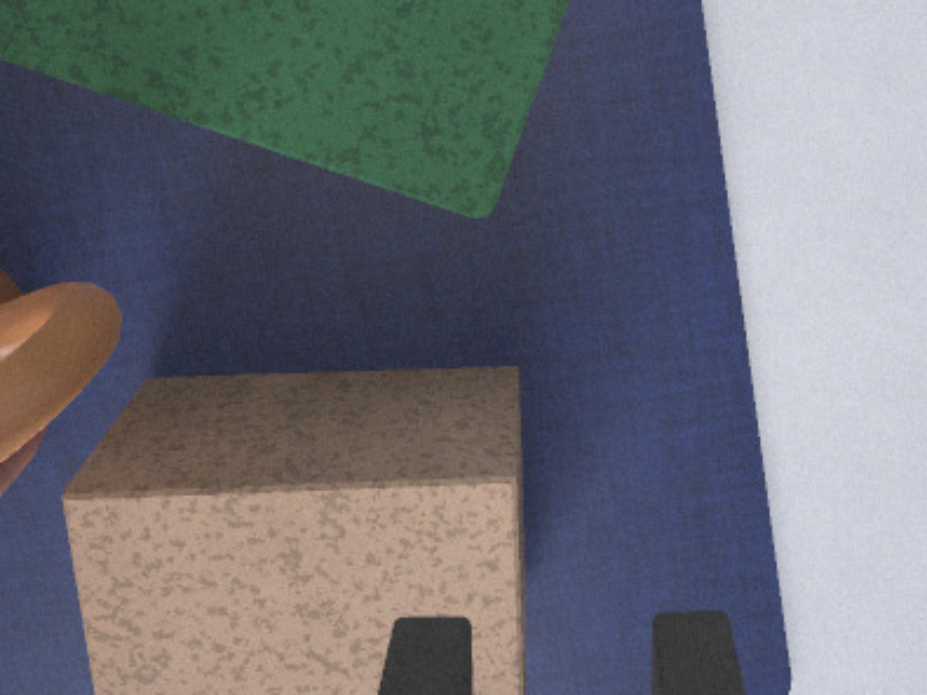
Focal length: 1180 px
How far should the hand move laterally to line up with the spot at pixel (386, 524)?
2.8 centimeters to the left
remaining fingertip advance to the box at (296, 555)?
4.5 centimeters
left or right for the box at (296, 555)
left
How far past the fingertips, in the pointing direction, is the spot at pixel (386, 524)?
4.5 centimeters
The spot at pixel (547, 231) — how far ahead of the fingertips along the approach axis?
9.0 centimeters
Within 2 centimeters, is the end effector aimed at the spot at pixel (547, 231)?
nope
